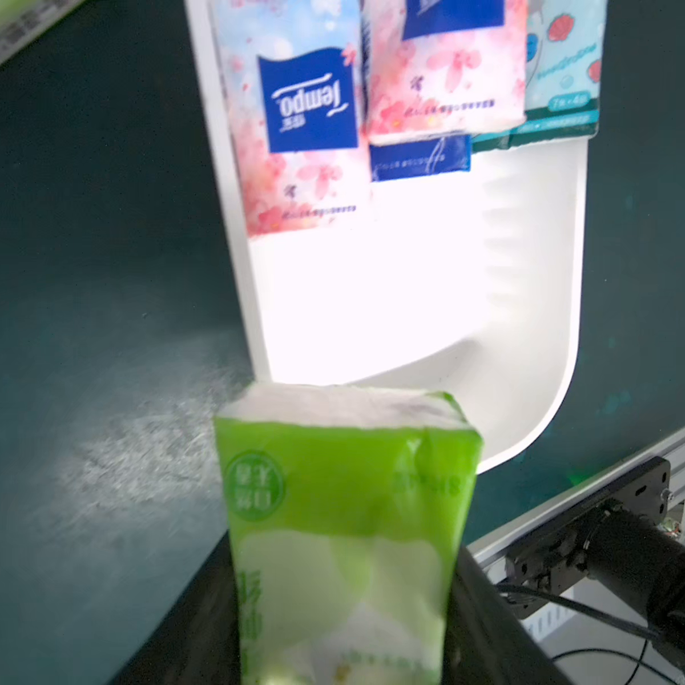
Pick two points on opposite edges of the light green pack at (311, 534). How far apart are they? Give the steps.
Actual size: about 4.0 cm
Opposite edges: (229, 534), (462, 534)
Apparent size = 462 - 229 = 233 px
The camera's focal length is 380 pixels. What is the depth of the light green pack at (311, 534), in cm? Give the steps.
Depth = focal length * actual size / apparent size = 380 * 4.0 / 233 = 6.5 cm
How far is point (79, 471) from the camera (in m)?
0.18
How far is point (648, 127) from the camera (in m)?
0.27
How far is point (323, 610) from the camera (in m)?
0.07
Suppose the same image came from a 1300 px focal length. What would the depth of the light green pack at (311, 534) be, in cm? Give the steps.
Depth = focal length * actual size / apparent size = 1300 * 4.0 / 233 = 22.3 cm
